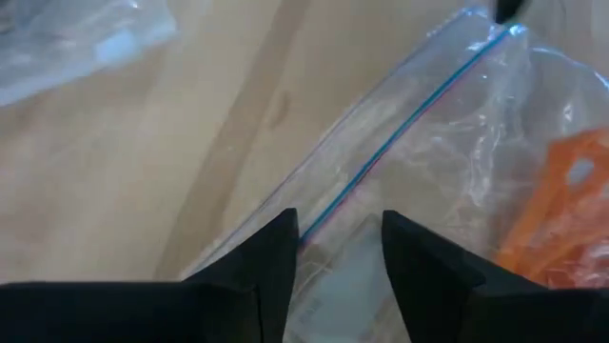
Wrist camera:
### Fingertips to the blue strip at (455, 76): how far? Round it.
8 cm

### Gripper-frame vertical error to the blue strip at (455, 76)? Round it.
up by 5 cm

